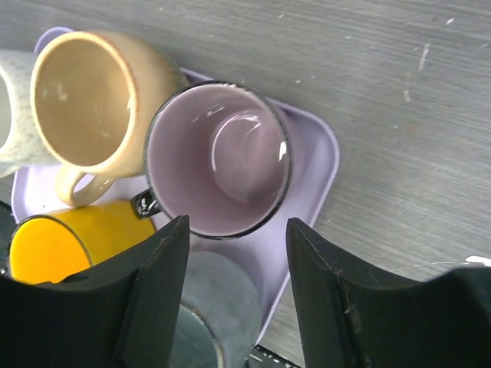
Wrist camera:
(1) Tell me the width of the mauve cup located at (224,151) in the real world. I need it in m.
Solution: about 0.090 m
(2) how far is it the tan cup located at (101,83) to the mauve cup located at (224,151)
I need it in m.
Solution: about 0.106 m
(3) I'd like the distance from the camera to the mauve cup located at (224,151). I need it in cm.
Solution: about 24.5 cm
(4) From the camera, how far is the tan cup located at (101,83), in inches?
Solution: about 8.9 in
